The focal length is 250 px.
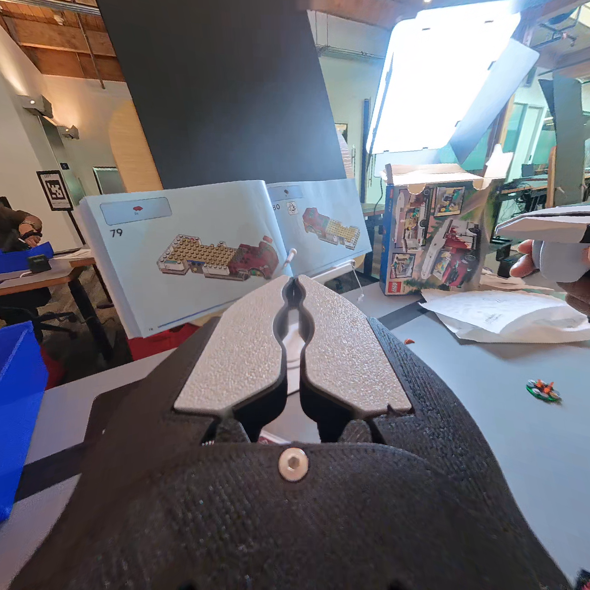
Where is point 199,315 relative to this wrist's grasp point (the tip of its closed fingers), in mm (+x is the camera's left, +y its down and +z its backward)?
(98, 30, -111)

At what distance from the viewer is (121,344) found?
1851 millimetres

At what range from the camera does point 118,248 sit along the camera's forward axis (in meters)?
0.21

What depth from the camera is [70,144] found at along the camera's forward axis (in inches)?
187.62

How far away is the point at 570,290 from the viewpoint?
0.757 feet

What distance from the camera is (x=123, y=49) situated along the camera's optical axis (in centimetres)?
22.7

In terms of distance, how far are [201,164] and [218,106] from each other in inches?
2.92

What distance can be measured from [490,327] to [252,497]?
1.654 ft

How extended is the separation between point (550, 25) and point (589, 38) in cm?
105.7

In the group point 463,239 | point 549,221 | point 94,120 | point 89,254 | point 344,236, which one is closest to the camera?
point 549,221

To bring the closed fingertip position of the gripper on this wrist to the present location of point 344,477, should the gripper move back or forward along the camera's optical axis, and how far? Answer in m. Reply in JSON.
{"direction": "back", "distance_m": 0.096}

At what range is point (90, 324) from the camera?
1.60 m

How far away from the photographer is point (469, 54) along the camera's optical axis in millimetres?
461

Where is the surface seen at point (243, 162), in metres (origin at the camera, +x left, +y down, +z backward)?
(0.060, -0.156, -0.292)

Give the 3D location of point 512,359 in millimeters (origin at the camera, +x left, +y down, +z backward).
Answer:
(-352, 104, -400)

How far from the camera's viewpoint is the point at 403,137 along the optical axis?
24.70 inches

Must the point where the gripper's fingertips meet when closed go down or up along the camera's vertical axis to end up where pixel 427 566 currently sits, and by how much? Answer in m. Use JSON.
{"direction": "down", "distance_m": 0.051}

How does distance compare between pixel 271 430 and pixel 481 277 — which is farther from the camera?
pixel 481 277

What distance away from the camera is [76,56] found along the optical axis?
4.49 meters

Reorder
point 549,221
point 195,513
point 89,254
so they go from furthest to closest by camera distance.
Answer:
point 89,254, point 549,221, point 195,513

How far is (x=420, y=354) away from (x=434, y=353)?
0.075ft

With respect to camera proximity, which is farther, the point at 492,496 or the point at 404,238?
the point at 404,238

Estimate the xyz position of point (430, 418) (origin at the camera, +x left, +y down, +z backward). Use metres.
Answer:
(-0.034, 0.031, -0.062)

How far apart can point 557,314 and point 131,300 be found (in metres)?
0.66

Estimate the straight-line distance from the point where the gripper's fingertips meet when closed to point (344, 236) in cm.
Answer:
27.6

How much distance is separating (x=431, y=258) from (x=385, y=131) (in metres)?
0.33

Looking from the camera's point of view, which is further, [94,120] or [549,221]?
[94,120]
